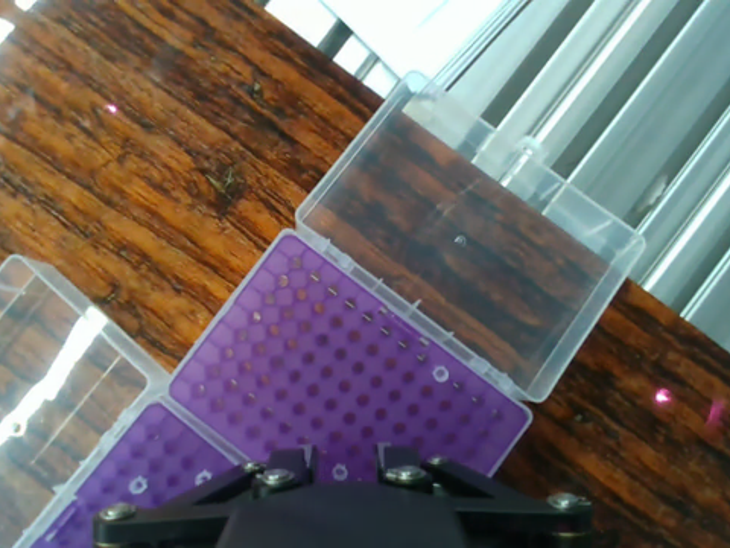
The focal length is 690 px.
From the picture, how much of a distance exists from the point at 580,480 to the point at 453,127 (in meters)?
0.17

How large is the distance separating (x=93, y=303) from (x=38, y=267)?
2.8 cm

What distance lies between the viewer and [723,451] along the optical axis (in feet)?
1.02

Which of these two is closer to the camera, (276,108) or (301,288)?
(301,288)

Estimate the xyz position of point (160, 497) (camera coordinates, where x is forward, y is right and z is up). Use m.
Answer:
(0.267, -0.079, -0.086)

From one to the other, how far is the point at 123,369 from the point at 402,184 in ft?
0.50

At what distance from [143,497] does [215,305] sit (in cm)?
8.8

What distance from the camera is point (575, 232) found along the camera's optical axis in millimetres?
313

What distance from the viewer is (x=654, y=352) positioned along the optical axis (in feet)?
1.03

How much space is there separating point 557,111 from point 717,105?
0.07 metres

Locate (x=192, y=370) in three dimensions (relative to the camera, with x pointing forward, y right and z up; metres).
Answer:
(0.269, -0.068, -0.038)

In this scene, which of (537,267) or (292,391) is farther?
(537,267)

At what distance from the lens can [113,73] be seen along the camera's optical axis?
12.48 inches

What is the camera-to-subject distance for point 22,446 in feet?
1.01

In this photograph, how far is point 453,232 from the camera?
31.4cm

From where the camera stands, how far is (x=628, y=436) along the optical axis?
31.2cm

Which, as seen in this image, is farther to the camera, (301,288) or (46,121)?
(46,121)

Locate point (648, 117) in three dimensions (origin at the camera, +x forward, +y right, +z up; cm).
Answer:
(31.8, 13.0, 7.2)

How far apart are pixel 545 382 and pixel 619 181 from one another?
101 mm

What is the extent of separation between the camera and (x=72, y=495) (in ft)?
0.89

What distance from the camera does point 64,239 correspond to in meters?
0.31
